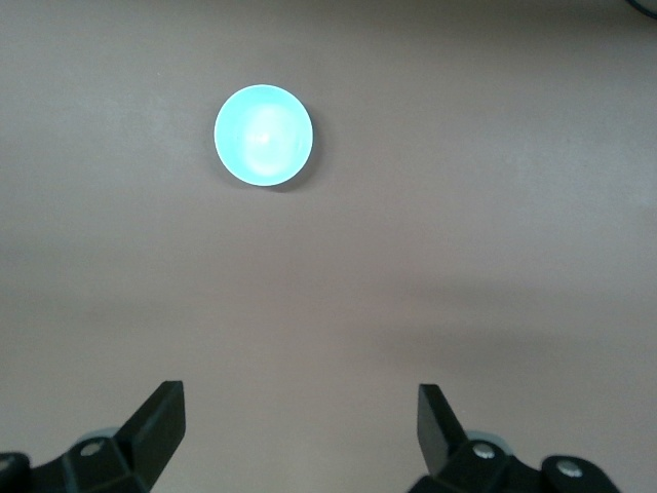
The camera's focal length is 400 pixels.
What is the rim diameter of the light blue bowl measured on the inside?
0.111m.

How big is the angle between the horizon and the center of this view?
82°.

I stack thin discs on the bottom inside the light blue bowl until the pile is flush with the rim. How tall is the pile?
0.028m.

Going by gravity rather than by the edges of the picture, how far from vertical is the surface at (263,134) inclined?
86°.

